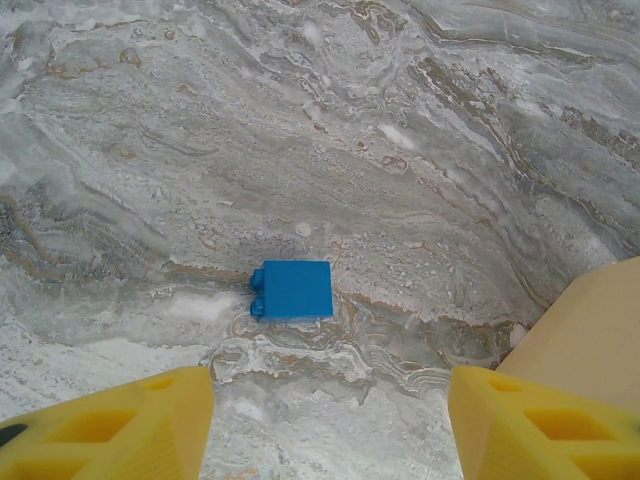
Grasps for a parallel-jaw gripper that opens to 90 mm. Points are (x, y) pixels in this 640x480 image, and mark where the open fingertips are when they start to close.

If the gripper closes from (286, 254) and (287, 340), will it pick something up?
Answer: Yes

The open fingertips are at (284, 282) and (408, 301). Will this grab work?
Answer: No

